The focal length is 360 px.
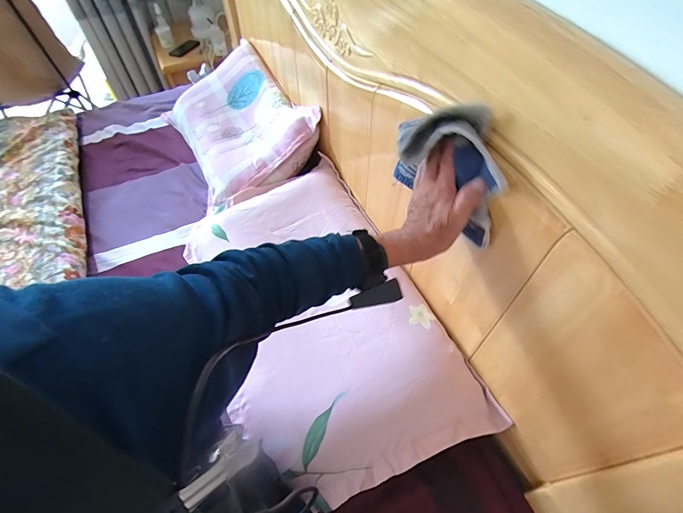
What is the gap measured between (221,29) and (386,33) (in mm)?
1422

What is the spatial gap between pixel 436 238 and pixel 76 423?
1.318 ft

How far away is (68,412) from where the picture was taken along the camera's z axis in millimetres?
142

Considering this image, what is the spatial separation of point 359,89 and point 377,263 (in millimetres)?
399

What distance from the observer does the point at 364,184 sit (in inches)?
32.91

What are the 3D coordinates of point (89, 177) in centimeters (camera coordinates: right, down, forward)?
(-81.2, -25.4, 114.5)

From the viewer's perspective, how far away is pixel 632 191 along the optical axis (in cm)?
29.9

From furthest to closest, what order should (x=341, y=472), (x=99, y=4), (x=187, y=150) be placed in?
(x=99, y=4) → (x=187, y=150) → (x=341, y=472)

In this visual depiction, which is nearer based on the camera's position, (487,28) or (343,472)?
(487,28)

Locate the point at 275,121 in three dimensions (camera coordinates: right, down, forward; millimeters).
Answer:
(-195, -400, 1062)

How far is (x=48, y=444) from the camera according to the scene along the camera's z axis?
14.0 centimetres

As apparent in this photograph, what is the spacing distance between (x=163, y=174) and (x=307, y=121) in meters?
0.531

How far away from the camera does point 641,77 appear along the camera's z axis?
0.940 ft

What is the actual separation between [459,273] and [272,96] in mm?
841

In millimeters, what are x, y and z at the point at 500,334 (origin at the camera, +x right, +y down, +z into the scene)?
(233, 114, 522)

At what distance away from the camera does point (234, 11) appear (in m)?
1.393

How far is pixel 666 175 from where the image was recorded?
10.87 inches

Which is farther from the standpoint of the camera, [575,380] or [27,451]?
[575,380]

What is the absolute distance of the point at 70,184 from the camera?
3.291 feet

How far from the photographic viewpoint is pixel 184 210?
1.021 meters

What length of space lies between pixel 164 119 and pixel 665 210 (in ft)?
4.746

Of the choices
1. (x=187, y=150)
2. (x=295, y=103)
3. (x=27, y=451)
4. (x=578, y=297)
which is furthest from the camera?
(x=187, y=150)

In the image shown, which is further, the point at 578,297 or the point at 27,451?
the point at 578,297
